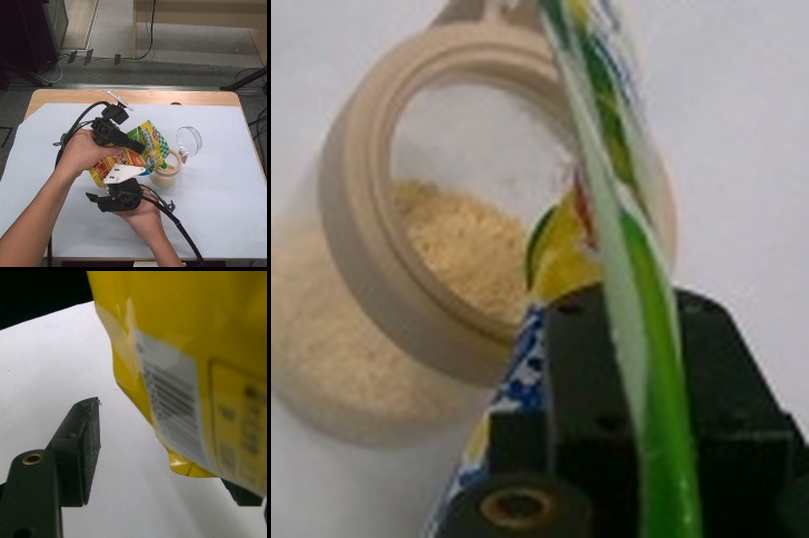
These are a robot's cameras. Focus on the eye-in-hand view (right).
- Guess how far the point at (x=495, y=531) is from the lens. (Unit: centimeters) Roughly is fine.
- Around 7 centimeters.
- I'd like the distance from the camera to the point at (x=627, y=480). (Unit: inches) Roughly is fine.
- About 3 inches.
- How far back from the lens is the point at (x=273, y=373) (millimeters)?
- That's 241 millimeters.
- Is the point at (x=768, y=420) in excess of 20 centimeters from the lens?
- no
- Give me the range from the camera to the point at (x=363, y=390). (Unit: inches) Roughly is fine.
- Depth: 9 inches.
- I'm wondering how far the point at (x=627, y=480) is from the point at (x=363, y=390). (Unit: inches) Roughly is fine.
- My estimate is 6 inches.
